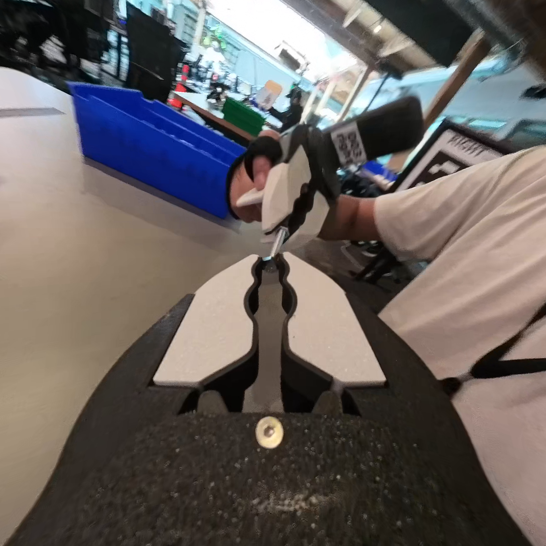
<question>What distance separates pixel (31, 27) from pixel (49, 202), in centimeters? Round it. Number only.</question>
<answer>384</answer>
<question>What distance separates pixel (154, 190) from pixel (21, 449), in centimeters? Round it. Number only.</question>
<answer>39</answer>
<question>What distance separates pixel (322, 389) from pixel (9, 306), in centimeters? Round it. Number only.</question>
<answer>26</answer>
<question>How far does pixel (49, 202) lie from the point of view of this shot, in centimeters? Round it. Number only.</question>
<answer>29</answer>
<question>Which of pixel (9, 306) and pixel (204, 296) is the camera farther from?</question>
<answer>pixel (9, 306)</answer>
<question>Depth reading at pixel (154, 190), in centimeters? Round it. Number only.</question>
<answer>43</answer>
